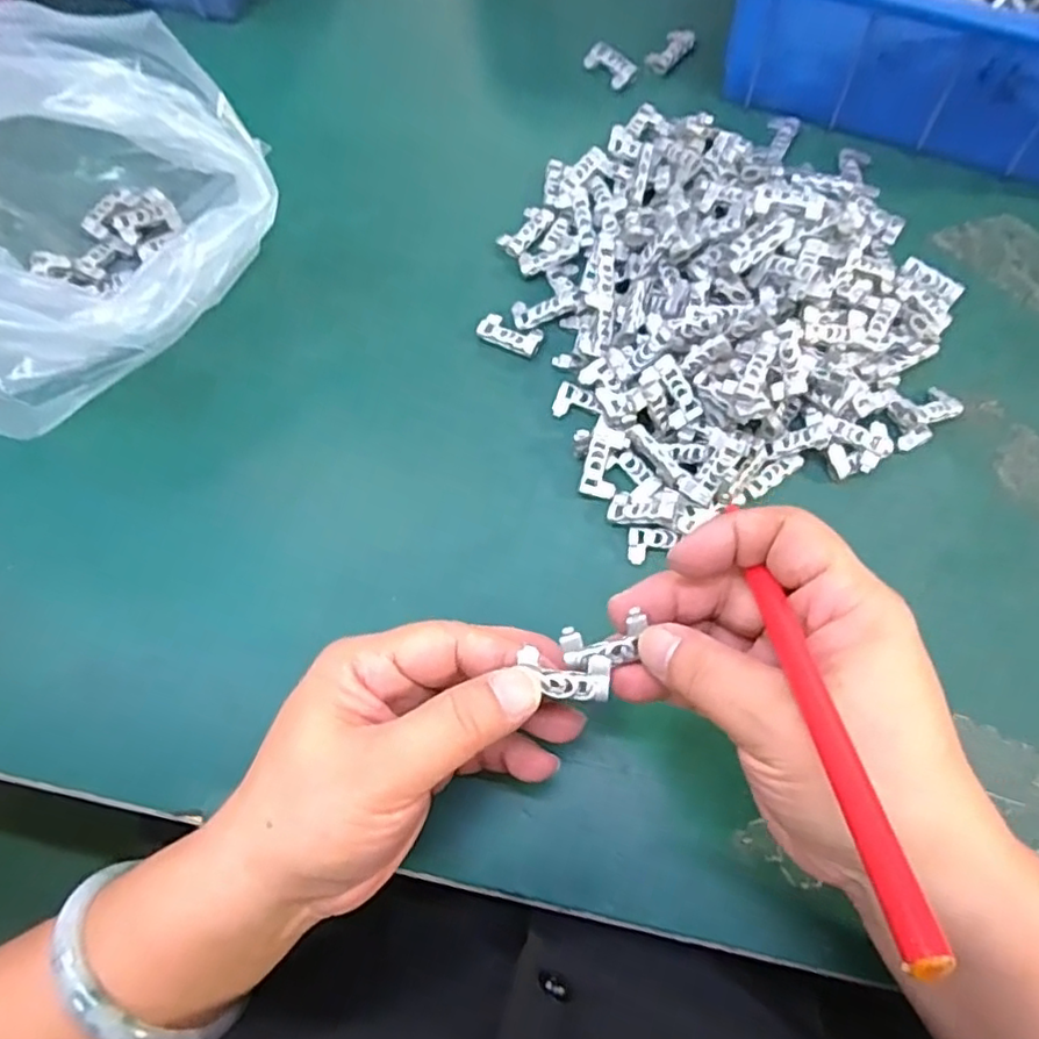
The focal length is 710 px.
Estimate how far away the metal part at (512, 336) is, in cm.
34.4
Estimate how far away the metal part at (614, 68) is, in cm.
39.9
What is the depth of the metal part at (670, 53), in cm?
40.0
